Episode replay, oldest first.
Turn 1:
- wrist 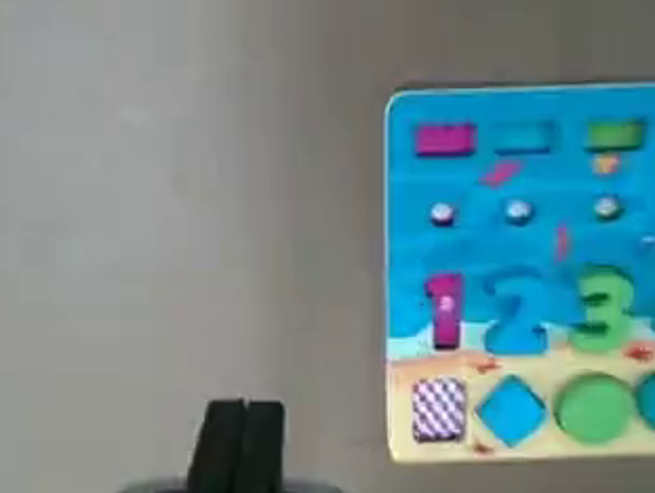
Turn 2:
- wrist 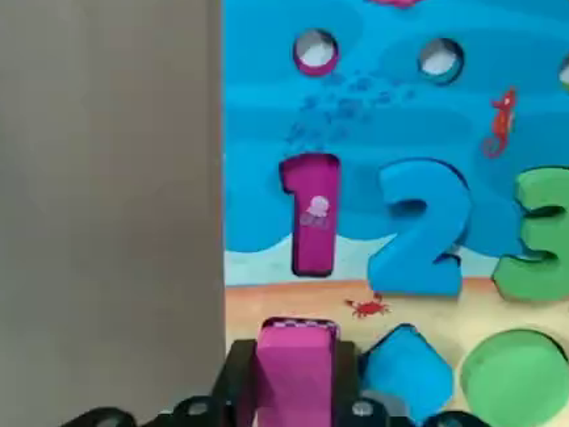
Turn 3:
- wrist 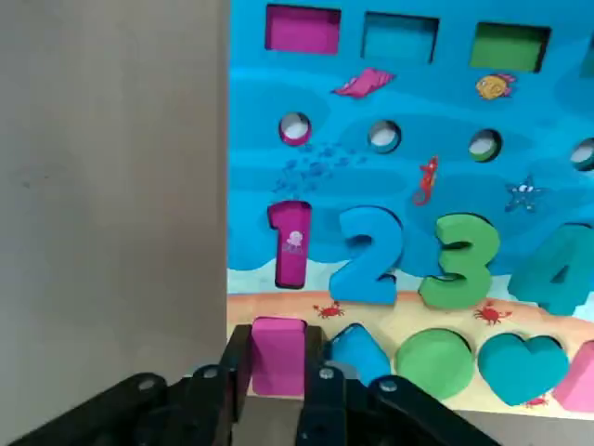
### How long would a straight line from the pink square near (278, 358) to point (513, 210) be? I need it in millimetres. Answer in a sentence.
That's roughly 105 mm.

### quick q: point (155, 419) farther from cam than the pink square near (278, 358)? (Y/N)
N

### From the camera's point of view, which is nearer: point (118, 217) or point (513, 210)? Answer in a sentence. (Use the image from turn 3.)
The nearer one is point (513, 210).

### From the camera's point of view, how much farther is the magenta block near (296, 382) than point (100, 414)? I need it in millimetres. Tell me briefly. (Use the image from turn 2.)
Roughly 36 mm farther from the camera.

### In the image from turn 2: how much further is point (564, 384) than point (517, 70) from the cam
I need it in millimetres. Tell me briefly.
Estimated 26 mm.

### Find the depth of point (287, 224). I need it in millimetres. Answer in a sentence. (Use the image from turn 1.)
It's roughly 358 mm from the lens.

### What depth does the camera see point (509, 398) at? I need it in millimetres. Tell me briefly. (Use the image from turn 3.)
About 153 mm from the camera.

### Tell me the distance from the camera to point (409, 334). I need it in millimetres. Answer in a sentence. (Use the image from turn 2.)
I'd estimate 151 mm.

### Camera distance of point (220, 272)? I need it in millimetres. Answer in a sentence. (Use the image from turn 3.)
It's roughly 157 mm from the lens.

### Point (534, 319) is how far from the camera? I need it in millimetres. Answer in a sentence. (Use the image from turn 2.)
Its depth is about 153 mm.

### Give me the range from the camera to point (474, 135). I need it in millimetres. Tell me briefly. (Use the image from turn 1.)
Around 342 mm.

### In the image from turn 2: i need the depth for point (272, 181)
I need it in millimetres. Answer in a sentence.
It's roughly 143 mm from the lens.

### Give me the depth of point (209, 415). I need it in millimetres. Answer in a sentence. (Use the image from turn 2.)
The camera is 109 mm from point (209, 415).

